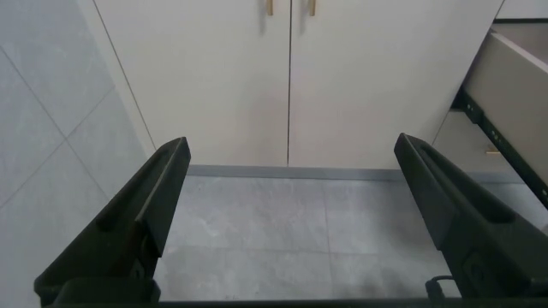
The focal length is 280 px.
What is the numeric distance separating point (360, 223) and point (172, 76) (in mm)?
677

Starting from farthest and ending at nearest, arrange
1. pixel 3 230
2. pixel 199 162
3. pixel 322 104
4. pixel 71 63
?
pixel 199 162, pixel 322 104, pixel 71 63, pixel 3 230

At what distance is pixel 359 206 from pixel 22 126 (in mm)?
856

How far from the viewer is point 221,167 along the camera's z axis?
962mm

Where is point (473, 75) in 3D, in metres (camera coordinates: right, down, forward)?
(0.458, -0.189, 0.626)

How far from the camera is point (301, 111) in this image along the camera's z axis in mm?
724

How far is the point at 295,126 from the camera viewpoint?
763 millimetres

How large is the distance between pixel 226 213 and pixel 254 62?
0.49 metres

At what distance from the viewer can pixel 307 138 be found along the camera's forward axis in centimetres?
79.1

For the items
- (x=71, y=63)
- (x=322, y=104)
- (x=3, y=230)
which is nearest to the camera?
(x=3, y=230)

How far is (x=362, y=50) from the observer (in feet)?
1.96

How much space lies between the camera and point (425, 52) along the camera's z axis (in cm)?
59.4

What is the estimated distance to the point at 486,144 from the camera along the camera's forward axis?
0.77 meters

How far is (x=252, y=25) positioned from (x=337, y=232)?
61.2cm

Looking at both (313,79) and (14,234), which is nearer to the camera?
(14,234)

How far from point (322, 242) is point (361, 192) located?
0.783ft

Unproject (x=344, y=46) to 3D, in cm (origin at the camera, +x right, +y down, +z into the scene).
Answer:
(15.3, -24.1, 59.6)

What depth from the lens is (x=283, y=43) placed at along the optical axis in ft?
1.97

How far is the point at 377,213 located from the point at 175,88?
2.302ft

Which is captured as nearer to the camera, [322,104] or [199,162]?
[322,104]

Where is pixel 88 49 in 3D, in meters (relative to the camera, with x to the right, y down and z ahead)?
(-0.401, -0.238, 0.598)

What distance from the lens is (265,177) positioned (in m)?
0.99
